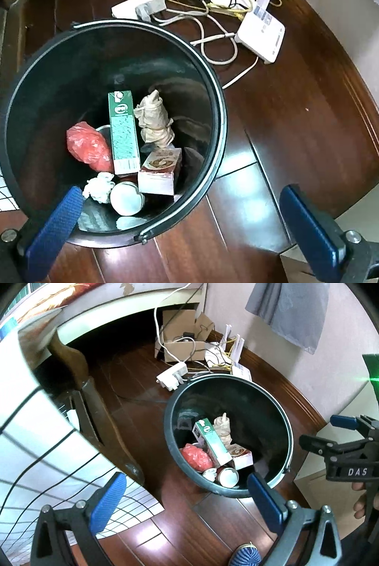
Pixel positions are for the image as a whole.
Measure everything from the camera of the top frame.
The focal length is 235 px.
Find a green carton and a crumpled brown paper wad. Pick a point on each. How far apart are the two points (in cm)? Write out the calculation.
Green carton: pixel (123, 132), depth ≈ 34.5 cm
Crumpled brown paper wad: pixel (153, 120), depth ≈ 35.8 cm
Difference across the image ≈ 4.8 cm
Depth difference = 35.8 - 34.5 = 1.3 cm
Distance = √(difference across the image² + depth difference²) = √(4.8² + 1.3²) = 5.0 cm
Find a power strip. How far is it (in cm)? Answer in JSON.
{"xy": [140, 6], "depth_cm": 52.1}
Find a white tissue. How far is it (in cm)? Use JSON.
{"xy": [99, 188], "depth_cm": 32.6}
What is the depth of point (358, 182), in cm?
43.1
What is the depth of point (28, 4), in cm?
52.0
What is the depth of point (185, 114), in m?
0.341
